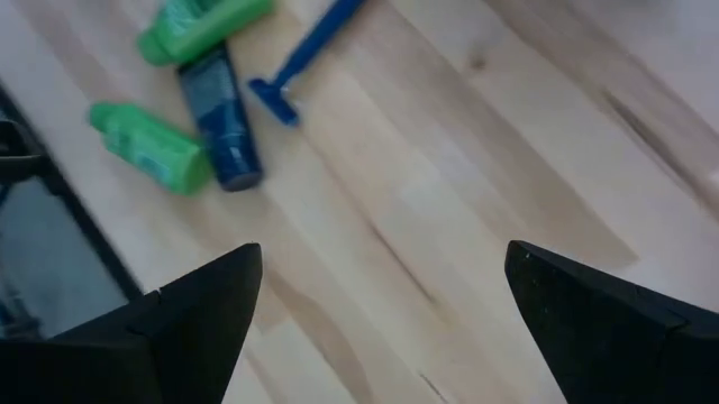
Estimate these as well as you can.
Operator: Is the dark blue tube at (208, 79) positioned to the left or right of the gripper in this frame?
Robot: Confirmed: left.
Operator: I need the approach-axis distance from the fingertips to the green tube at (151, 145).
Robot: Still 0.139m.
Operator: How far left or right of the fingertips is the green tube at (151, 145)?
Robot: 0.145m left, roughly.
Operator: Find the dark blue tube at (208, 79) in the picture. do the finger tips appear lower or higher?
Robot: In the picture, the finger tips appear lower than the dark blue tube at (208, 79).
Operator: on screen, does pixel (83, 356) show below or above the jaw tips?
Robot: Pixel (83, 356) appears below the jaw tips in the camera image.
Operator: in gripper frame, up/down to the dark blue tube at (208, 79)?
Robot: 0.046m up in the wrist view.
